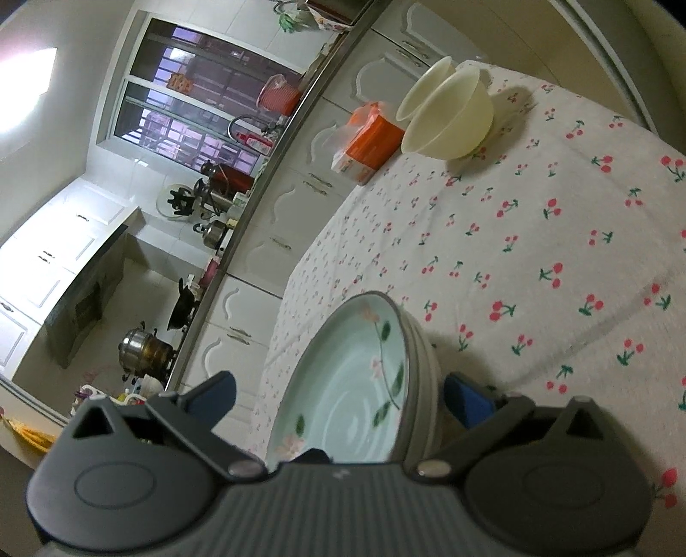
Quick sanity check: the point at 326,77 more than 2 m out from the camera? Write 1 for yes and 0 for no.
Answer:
0
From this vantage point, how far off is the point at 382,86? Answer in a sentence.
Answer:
The image puts the point at 382,86 at a depth of 1.08 m.
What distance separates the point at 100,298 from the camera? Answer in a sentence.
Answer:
From the lens, the point at 100,298 is about 1.41 m away.
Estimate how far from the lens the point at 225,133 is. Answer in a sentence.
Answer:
Along the camera's viewing axis, the point at 225,133 is 1.68 m out.
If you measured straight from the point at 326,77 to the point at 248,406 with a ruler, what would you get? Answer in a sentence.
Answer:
In the real scene, the point at 326,77 and the point at 248,406 are separated by 1.44 m, point to point.
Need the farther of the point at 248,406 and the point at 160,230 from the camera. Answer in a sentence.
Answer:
Of the point at 248,406 and the point at 160,230, the more remote from the camera is the point at 160,230.
